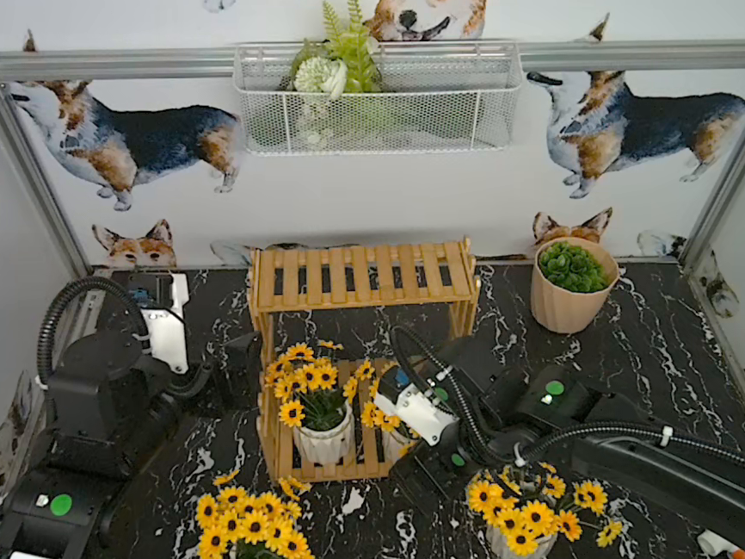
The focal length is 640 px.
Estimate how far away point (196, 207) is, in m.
1.18
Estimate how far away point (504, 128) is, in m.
0.97
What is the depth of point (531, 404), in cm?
55.4
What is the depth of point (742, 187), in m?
1.12
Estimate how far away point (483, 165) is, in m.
1.12
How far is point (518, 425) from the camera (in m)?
0.56
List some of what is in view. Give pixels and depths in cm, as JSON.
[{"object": "green fern white flower", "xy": [345, 61], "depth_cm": 83.5}, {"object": "white wire mesh basket", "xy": [453, 96], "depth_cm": 86.0}]
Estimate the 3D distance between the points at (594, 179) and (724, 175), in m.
0.22
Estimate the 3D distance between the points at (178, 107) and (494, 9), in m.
0.50
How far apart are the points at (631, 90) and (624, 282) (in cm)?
36.0
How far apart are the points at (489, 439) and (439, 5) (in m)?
0.65
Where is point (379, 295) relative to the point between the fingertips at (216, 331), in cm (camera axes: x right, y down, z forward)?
17.9, -4.4, 13.6
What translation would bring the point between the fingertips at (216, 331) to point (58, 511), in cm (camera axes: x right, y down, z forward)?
-6.1, 12.5, -22.8
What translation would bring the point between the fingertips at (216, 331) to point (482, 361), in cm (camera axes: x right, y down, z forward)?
26.9, 2.7, -8.2
